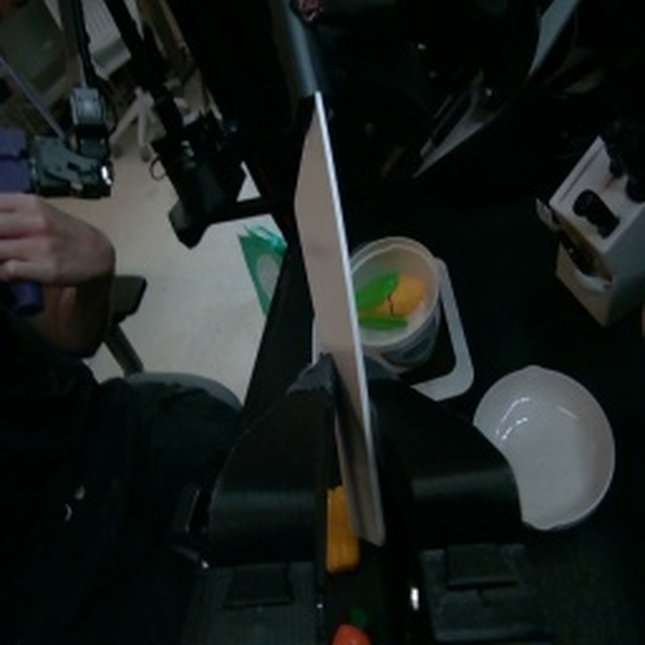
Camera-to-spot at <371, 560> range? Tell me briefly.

I'd estimate 365 mm.

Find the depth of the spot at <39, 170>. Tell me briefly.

That's 529 mm.

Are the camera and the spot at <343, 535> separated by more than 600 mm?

No

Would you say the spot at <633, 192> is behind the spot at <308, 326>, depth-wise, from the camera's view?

No

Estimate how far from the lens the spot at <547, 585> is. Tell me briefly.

The camera is 308 mm from the spot at <547, 585>.

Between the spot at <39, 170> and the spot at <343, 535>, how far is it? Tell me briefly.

The distance is about 529 mm.

